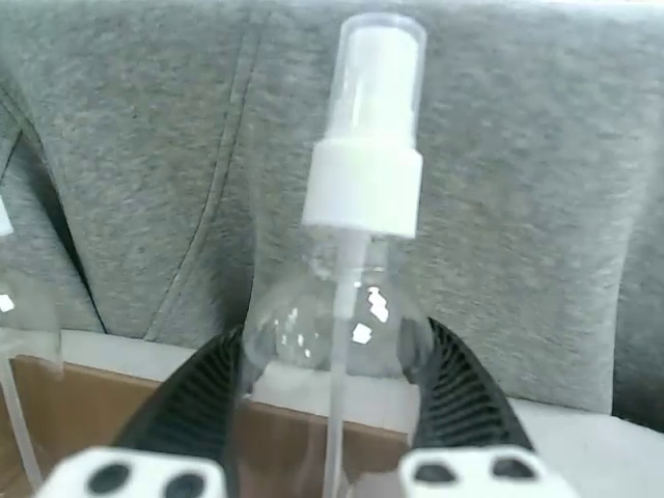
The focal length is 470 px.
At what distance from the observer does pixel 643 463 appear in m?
0.222

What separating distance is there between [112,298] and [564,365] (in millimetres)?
257

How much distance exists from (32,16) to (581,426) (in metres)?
0.326

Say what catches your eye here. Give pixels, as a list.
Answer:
- held bottle (337, 322)

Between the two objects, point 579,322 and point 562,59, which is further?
point 579,322

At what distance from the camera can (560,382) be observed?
0.239 metres

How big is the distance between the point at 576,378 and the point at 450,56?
6.69 inches

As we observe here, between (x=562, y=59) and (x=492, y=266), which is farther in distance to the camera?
(x=492, y=266)

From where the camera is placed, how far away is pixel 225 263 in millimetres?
264

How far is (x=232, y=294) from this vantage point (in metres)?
0.276

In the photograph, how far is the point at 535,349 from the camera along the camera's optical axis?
232 millimetres

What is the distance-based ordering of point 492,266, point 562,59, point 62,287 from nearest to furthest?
point 562,59
point 492,266
point 62,287

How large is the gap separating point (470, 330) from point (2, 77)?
0.841 ft

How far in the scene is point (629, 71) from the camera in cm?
14.5

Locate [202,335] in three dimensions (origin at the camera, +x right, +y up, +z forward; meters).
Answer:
(-0.087, -0.054, 0.295)

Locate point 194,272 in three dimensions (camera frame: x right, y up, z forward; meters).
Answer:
(-0.084, -0.013, 0.268)

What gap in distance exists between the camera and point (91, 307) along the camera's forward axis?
0.306 meters

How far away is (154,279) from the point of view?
0.272m
